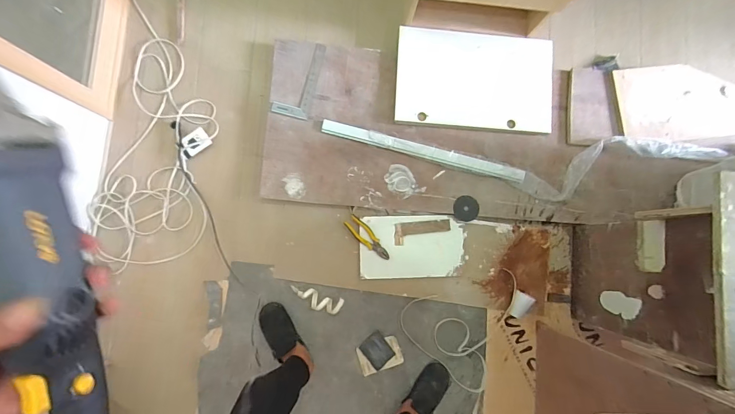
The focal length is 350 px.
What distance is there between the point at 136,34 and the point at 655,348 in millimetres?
2047

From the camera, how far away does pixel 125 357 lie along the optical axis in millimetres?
1288

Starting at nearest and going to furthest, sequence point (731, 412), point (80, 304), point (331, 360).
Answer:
point (80, 304) → point (731, 412) → point (331, 360)

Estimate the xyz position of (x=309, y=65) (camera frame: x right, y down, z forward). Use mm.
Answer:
(-221, -536, 1333)

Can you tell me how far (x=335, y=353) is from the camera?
1.296 metres

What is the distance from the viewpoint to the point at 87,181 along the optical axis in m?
1.265

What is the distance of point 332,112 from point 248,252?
2.015ft

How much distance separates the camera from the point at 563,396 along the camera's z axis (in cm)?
110.9

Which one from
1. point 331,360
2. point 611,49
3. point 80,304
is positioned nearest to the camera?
point 80,304

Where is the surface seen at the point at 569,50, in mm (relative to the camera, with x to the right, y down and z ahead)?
(828, -642, 1446)

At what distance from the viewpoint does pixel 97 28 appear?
1.265 m

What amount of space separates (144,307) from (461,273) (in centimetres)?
119.8

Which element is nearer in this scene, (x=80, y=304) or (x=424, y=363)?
(x=80, y=304)

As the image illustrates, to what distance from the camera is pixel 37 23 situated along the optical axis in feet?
3.852

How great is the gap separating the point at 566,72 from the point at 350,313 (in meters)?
1.268

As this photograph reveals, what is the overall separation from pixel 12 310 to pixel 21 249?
0.038 m

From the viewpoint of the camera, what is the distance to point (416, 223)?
1.330m

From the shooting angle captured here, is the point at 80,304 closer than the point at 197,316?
Yes

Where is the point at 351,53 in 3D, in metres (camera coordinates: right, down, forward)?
(-0.059, -0.571, 1.316)

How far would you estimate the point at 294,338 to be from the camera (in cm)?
127.7

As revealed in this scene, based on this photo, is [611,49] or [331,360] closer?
[331,360]

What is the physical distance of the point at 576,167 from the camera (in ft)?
4.451

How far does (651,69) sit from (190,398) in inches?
85.57
